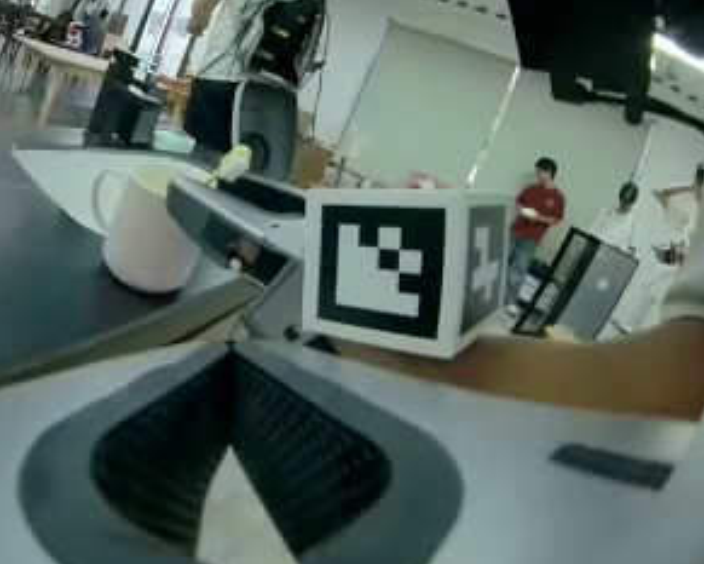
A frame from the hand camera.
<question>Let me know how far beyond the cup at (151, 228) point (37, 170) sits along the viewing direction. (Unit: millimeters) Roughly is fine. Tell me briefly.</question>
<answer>Depth difference is 51 mm.</answer>
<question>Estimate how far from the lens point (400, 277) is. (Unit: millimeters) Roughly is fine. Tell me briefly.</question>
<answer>The depth is 144 mm.</answer>
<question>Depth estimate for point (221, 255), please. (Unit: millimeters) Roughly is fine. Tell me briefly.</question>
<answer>The depth is 198 mm.</answer>
